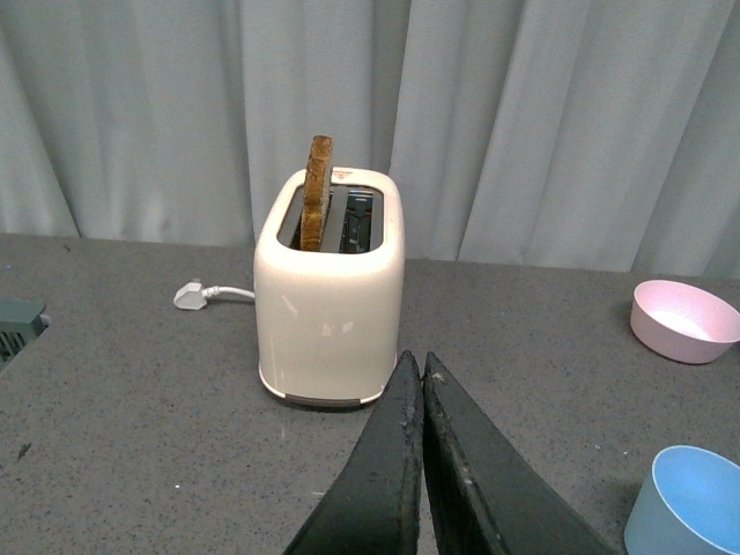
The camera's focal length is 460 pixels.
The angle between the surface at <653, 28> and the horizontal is 88 degrees.
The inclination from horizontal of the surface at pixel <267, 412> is 0 degrees.
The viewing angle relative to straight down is 57 degrees.
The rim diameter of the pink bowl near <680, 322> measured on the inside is 4.7 inches.
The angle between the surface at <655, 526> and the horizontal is 81 degrees.
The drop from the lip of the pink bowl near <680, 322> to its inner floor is 1.5 inches.
